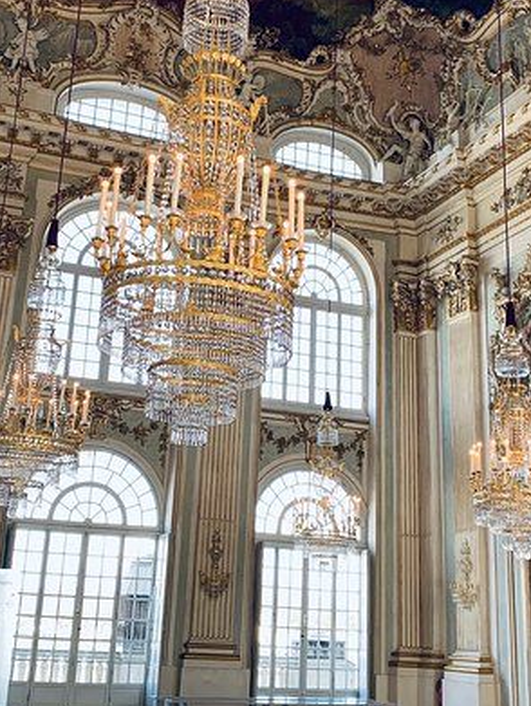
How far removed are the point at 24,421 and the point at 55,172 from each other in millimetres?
7831

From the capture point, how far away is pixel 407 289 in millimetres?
17001

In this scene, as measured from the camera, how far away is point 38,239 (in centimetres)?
1510

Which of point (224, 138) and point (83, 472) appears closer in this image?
point (224, 138)

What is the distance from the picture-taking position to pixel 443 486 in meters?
15.9

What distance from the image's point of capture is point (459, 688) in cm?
1455

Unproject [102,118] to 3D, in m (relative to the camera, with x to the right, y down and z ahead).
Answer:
(-2.76, -3.97, 16.35)

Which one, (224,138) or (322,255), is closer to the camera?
(224,138)

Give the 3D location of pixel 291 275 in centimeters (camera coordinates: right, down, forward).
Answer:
(17, -52, 651)

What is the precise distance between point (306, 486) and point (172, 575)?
8.75 ft

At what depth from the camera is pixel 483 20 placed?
16299 mm

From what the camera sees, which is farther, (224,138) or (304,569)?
(304,569)

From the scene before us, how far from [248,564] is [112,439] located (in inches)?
110

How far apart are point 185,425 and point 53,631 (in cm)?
840

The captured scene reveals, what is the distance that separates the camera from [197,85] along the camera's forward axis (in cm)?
705

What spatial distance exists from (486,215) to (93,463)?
7.35 meters

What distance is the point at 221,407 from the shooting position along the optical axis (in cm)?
715

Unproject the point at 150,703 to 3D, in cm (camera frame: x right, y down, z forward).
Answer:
(-165, 502, 1457)

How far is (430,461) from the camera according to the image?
1620 cm

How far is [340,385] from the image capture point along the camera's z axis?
660 inches

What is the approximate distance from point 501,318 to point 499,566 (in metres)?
3.61
